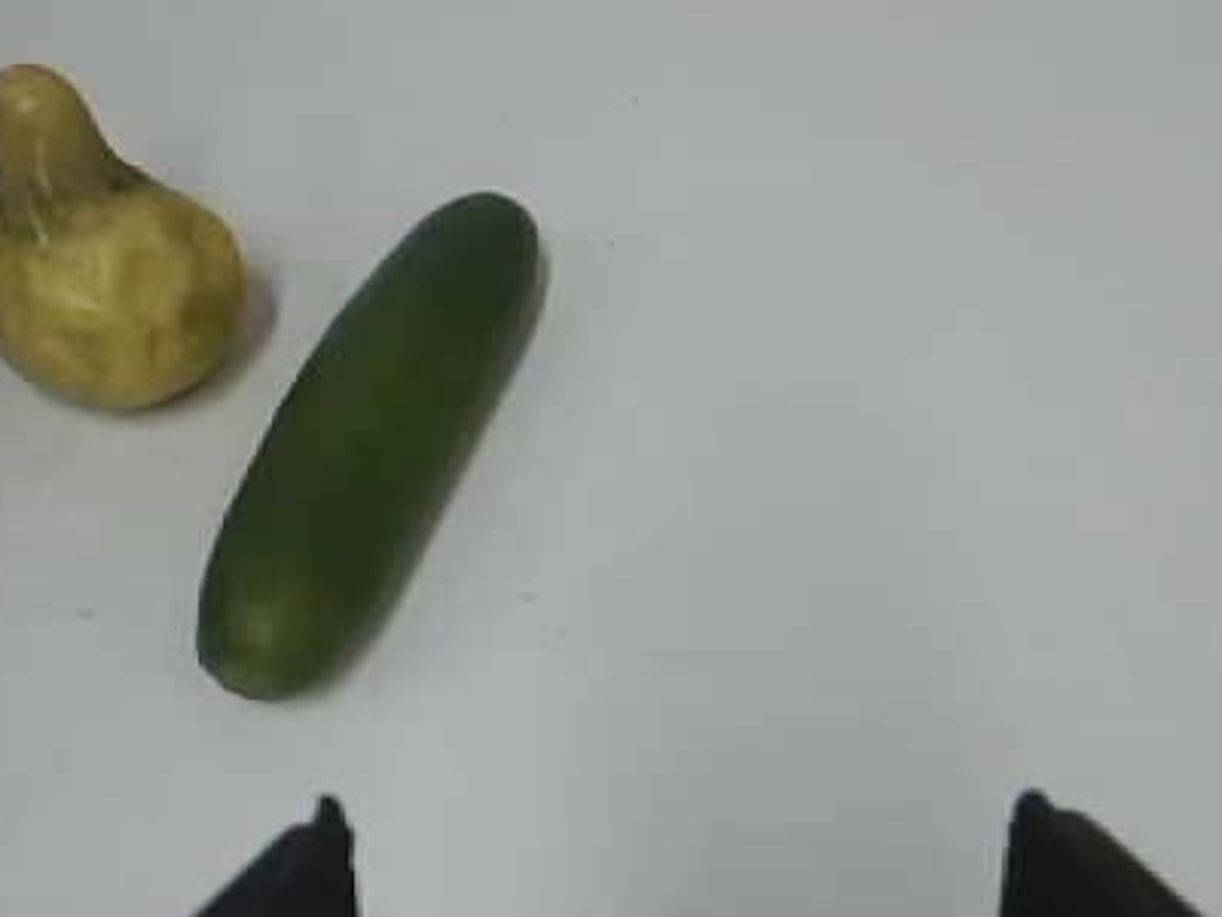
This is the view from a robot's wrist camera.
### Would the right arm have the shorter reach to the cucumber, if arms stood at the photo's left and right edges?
no

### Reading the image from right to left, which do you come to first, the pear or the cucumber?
the cucumber

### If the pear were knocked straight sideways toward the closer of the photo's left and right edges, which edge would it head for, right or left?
left

